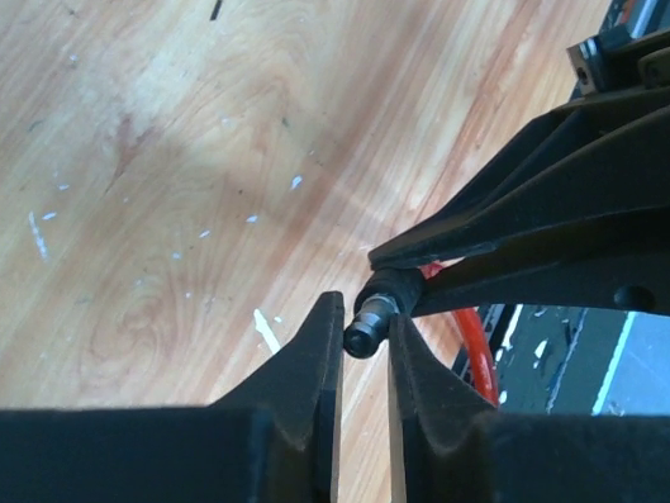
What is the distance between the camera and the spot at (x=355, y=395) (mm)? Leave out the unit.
270
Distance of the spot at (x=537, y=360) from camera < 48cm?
Yep.
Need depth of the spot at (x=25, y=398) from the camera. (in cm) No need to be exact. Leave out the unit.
19
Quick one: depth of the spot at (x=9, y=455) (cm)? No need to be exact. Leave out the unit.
4
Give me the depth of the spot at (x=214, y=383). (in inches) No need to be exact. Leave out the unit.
9
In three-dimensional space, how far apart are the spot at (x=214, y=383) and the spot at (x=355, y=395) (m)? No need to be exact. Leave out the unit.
0.07
